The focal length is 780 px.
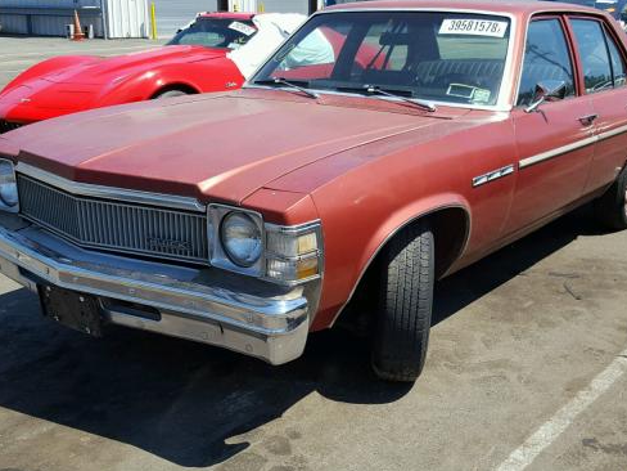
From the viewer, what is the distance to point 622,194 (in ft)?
17.8

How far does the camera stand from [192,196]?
2845 mm

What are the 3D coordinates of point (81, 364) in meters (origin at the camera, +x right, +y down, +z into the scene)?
(-1.09, 0.61, 3.71)

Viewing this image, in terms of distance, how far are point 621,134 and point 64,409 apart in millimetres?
3702

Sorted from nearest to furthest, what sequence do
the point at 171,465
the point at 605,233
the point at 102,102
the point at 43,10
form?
the point at 171,465, the point at 605,233, the point at 102,102, the point at 43,10

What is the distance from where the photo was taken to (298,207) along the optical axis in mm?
2699

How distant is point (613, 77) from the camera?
5.12 m

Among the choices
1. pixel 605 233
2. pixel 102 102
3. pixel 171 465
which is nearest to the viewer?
pixel 171 465

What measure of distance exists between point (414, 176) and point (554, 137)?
1328 millimetres

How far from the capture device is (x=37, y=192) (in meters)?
3.45

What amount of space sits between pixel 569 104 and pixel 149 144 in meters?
2.43

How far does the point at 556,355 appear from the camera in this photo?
3788 mm

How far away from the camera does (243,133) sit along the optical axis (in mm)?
3459

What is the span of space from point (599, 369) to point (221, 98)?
8.20 feet

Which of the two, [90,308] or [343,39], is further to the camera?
[343,39]

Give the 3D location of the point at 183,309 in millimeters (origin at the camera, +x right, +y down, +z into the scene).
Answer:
(-471, 266, 2837)

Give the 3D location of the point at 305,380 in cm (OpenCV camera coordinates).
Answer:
(-4, 66, 356)

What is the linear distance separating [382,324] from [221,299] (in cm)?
77

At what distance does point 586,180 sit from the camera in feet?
15.4

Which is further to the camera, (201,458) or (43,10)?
(43,10)

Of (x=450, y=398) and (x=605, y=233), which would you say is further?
(x=605, y=233)

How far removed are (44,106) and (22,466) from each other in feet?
15.8

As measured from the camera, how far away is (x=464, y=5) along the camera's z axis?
4345 millimetres
